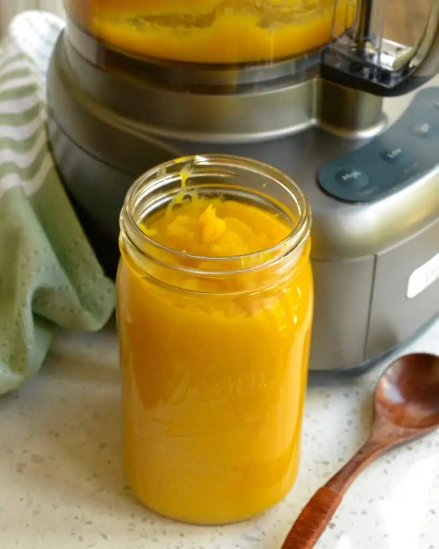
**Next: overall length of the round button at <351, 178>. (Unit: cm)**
Approximately 1.7 cm

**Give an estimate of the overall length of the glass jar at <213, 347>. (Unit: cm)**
Approximately 17.3 cm

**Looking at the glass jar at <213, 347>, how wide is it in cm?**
Approximately 8.8 cm

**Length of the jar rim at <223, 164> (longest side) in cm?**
Approximately 8.8 cm

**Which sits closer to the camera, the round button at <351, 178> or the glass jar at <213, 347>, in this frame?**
The glass jar

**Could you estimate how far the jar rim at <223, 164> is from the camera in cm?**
Approximately 55.7 cm

